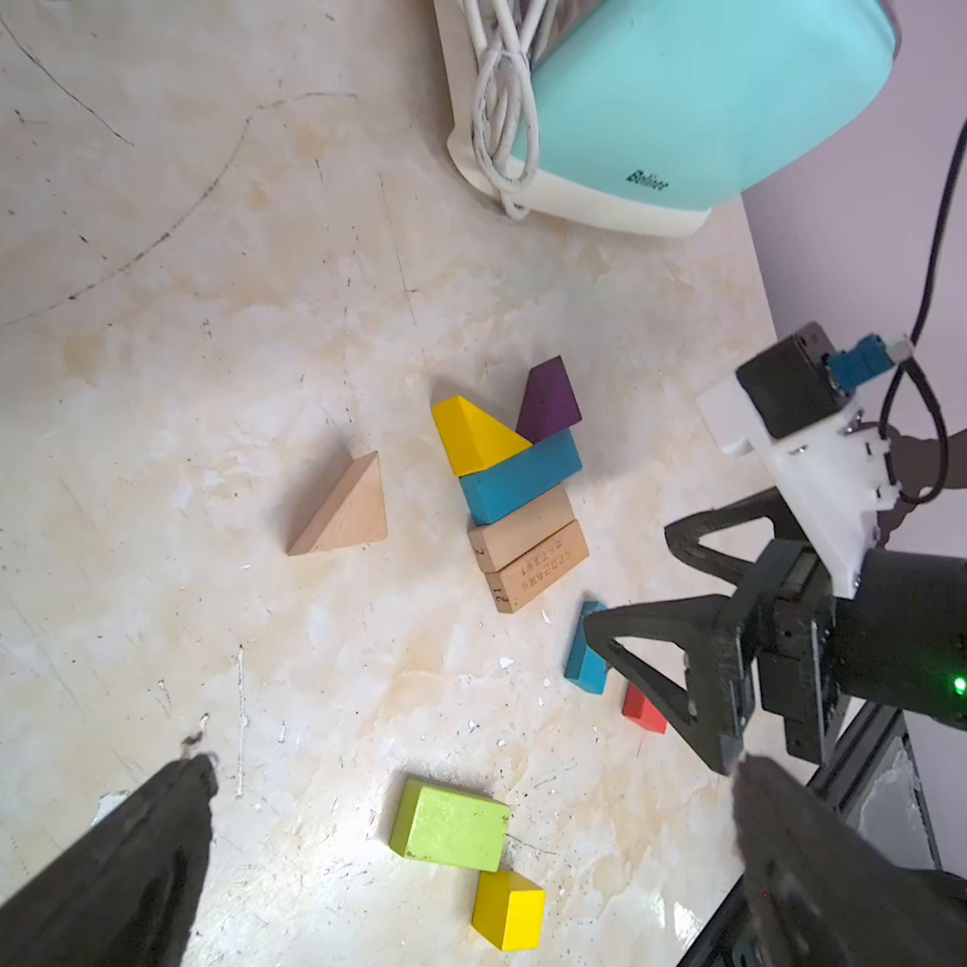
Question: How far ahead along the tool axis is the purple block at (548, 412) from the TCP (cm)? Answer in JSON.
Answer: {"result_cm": 26.8}

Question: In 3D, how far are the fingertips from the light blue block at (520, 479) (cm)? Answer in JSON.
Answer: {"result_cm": 25.1}

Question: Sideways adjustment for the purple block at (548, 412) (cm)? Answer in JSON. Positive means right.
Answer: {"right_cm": 5.5}

